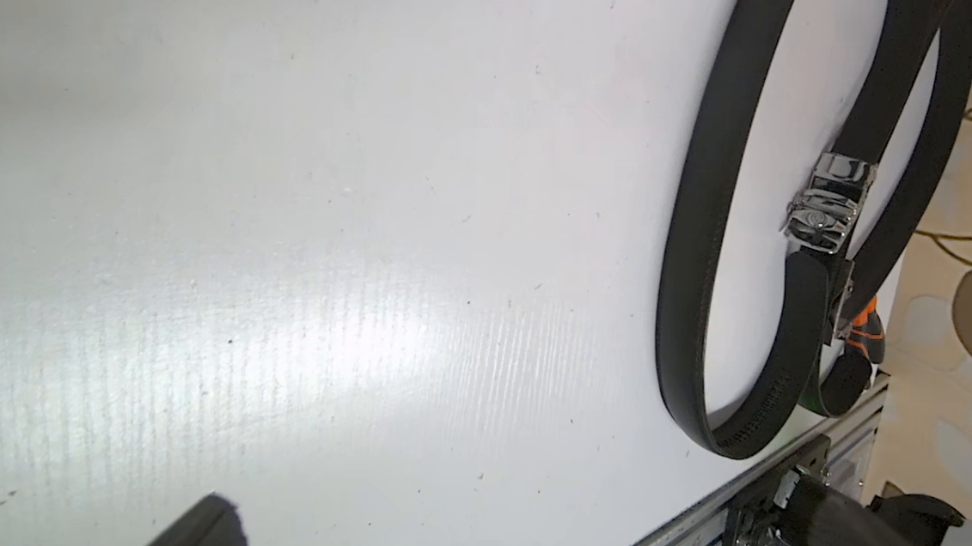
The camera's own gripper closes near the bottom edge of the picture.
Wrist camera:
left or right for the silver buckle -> right
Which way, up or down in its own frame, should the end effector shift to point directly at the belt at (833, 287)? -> down
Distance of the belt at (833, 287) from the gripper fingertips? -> roughly 0.424 m
